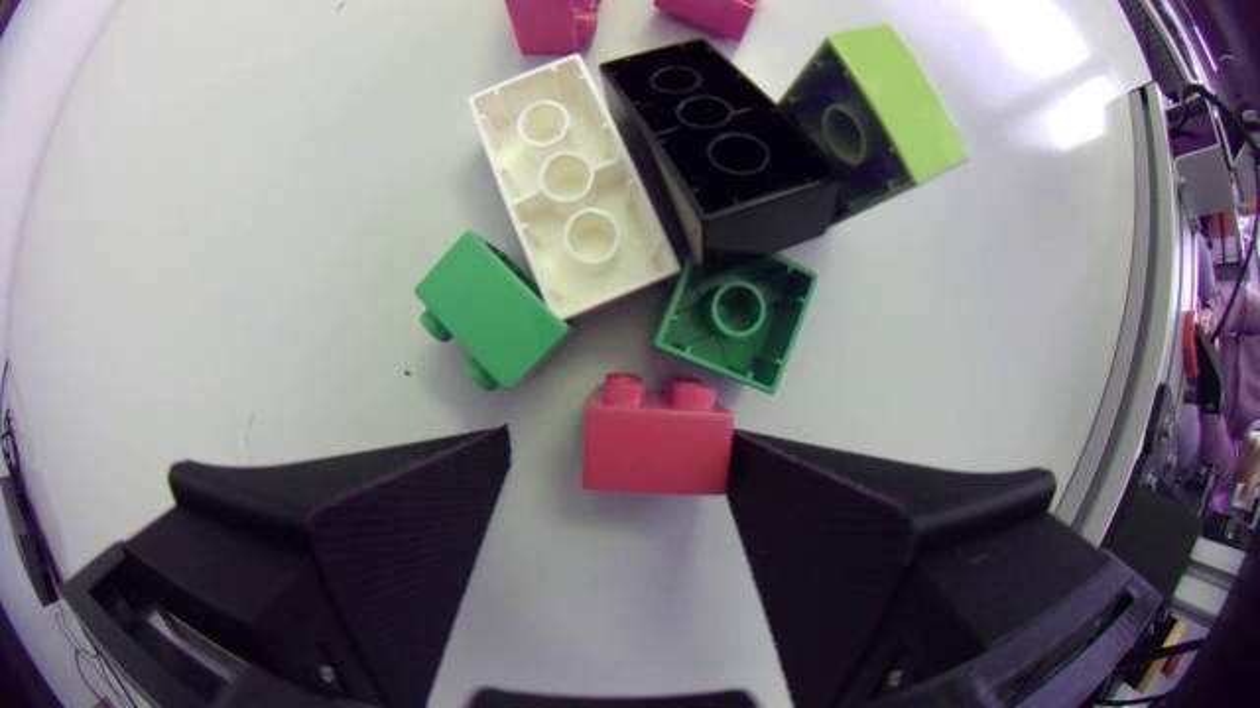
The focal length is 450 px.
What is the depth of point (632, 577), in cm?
12.2
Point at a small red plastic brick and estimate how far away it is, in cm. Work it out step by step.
Location: (660, 433)
Endpoints: (582, 429), (732, 440)
Apparent size = √((732 − 582)² + (440 − 429)²) = 150 px
Actual size ≈ 3.2 cm
Depth = focal length × actual size / apparent size = 450 × 3.2 / 150 = 9.6 cm
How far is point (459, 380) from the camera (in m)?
0.12
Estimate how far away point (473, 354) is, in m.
0.09
